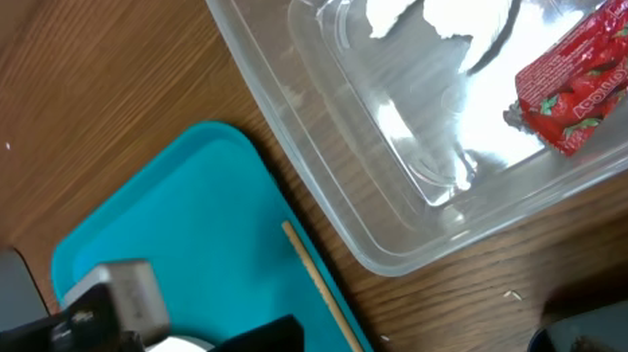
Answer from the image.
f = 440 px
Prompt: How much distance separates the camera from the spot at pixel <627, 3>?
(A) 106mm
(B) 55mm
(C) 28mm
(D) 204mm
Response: D

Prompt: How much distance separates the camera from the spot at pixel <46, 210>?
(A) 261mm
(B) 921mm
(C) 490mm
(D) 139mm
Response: C

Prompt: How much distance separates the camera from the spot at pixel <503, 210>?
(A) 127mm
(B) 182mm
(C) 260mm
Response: C

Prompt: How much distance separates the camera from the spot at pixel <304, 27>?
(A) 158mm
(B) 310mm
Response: B

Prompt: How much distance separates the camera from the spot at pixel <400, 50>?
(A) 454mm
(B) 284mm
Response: B

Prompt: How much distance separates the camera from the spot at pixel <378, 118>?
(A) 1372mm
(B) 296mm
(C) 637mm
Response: B

